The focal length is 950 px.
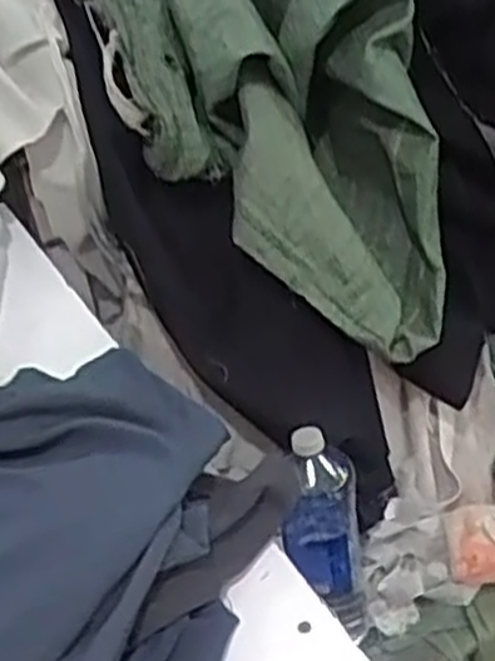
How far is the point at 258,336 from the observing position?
0.99 meters

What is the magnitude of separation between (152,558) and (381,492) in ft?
1.94

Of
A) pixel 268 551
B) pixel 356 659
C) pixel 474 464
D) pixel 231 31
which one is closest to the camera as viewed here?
pixel 356 659

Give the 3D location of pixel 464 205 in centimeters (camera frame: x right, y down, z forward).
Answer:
(25.4, -14.6, 111.5)

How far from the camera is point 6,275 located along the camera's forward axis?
888mm

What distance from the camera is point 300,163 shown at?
0.96 metres

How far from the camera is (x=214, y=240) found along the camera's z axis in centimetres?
97.3

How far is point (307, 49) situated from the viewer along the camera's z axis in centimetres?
98.5

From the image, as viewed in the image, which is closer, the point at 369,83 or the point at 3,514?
the point at 3,514

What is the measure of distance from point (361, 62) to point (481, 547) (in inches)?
22.12

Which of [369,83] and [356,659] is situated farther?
[369,83]

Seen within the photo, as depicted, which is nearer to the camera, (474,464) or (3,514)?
(3,514)

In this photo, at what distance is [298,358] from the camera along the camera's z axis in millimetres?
997

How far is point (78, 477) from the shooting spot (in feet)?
1.98

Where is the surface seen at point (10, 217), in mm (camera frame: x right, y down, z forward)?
(-227, -107, 962)

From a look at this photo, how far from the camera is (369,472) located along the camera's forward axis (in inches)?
40.54

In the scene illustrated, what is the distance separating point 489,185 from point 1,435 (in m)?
0.71

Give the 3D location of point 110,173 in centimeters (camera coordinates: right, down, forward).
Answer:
(-13.1, -15.1, 96.6)

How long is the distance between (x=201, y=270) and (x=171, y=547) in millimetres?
445

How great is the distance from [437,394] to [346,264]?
232 mm

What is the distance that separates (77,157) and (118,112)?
0.223ft

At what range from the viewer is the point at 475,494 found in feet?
3.84

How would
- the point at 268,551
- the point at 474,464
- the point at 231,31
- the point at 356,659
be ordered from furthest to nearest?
the point at 474,464 → the point at 231,31 → the point at 268,551 → the point at 356,659
